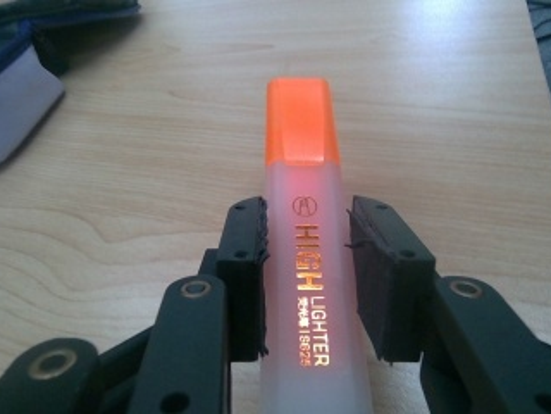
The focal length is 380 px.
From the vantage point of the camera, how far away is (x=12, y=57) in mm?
223

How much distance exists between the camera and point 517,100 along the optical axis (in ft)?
0.59

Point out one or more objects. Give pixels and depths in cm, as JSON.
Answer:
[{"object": "orange highlighter", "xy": [307, 285], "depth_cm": 8.8}]

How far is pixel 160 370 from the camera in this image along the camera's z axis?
0.05 meters

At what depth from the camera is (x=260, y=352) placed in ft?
0.27

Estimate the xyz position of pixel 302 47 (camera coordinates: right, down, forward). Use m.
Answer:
(0.017, -0.104, 0.243)

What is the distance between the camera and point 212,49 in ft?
0.86

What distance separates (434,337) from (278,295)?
34 mm

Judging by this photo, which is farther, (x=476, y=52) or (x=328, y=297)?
(x=476, y=52)

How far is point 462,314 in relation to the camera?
62mm

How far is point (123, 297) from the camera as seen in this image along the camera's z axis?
152mm

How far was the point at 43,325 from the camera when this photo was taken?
15.1 cm

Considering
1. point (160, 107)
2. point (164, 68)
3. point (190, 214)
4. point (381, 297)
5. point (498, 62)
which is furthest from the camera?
point (164, 68)

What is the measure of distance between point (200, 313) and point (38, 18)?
0.919 ft

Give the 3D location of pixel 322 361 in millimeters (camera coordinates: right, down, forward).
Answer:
(10, 33, 79)

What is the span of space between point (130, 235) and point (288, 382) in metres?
0.12

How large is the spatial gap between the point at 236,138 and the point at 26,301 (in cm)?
12.2

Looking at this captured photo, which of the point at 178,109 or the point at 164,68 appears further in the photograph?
the point at 164,68
